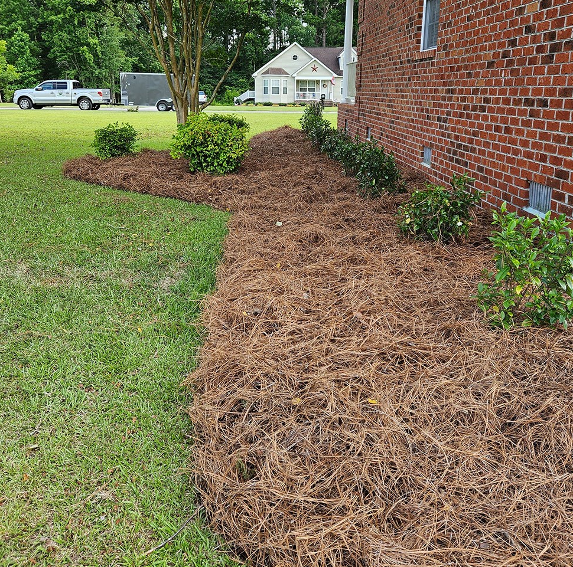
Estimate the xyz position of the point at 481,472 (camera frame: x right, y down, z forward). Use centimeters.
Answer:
(77, 75, 215)

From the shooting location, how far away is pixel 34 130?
17435mm

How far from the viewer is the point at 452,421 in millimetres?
2383

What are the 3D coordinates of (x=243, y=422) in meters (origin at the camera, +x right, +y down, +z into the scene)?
(-0.21, 0.67, 2.61)

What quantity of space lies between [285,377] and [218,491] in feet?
2.16

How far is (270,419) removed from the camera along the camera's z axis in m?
2.55

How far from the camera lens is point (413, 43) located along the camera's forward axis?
693 cm

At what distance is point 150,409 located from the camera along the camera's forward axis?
306cm

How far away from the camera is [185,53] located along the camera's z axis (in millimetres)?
10711

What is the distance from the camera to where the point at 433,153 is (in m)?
6.12

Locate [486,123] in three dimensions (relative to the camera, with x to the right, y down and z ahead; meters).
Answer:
(1.73, -1.39, 4.68)

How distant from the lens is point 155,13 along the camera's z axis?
1051 cm

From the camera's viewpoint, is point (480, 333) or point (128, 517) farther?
point (480, 333)

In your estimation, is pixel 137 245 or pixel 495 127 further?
pixel 137 245

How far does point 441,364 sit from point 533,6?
2.88 metres

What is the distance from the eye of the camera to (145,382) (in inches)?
130

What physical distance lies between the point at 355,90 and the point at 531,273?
31.2 ft

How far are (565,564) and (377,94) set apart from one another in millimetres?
8172

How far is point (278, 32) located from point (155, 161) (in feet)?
168

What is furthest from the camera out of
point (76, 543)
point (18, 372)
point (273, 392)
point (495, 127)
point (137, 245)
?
point (137, 245)

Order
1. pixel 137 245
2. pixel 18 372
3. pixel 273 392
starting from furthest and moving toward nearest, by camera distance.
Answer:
pixel 137 245 > pixel 18 372 > pixel 273 392

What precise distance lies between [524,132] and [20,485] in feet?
12.9
